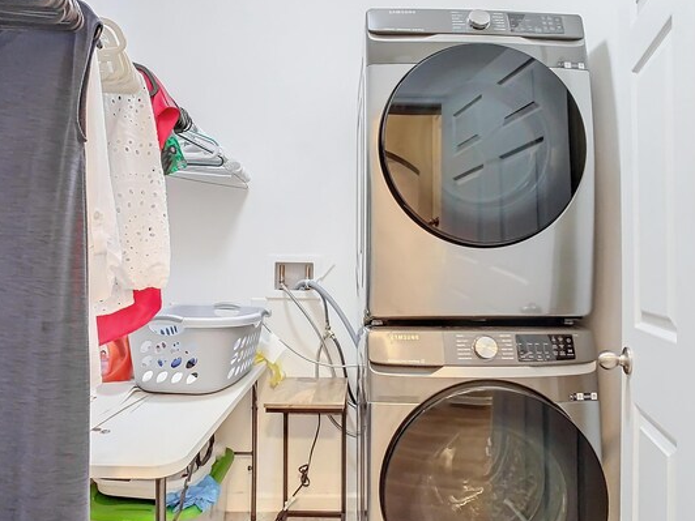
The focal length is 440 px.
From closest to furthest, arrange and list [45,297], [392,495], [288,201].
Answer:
[45,297], [392,495], [288,201]

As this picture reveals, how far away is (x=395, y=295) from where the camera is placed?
1.14m

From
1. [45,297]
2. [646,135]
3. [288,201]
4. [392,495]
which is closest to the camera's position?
[45,297]

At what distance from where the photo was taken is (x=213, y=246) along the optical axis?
6.59ft

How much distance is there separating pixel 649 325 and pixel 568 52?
769 millimetres

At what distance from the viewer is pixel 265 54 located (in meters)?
2.05

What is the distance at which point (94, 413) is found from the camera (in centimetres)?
134

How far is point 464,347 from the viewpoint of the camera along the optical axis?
1.11 metres

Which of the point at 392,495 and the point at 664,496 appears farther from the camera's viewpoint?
the point at 392,495

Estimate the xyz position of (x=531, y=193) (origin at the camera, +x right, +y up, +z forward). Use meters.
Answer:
(0.48, 0.17, 1.17)

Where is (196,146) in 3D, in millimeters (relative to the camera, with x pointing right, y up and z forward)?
(-536, 401, 1580)

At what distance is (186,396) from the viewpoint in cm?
149

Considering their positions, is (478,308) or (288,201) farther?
(288,201)

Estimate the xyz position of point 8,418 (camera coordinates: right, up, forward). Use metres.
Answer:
(-0.52, -0.24, 0.67)

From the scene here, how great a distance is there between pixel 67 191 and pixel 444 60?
930 mm

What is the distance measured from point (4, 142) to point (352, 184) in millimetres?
1455

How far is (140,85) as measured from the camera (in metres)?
0.94

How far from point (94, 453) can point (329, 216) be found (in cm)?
130

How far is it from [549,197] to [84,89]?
106 cm

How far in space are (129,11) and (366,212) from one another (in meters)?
1.46

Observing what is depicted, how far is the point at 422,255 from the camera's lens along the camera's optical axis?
1.14 meters

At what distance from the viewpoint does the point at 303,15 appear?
2.05 metres

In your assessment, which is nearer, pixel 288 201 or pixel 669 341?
pixel 669 341
